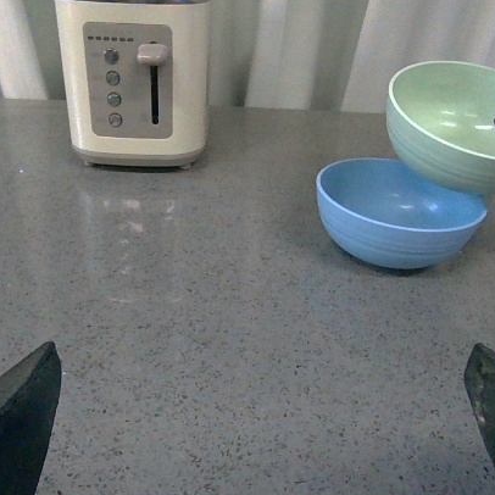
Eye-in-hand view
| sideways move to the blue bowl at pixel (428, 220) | 185 millimetres right. |
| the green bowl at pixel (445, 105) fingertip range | 422 millimetres. |
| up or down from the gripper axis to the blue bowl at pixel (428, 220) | Down. |
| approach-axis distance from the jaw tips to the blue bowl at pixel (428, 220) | 315 millimetres. |
